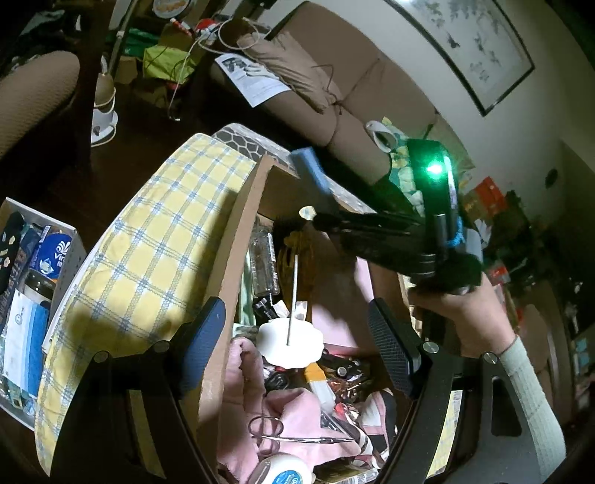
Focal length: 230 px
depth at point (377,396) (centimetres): 16
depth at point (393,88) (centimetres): 116
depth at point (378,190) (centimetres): 102
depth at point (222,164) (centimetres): 34
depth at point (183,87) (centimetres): 81
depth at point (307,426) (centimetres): 12
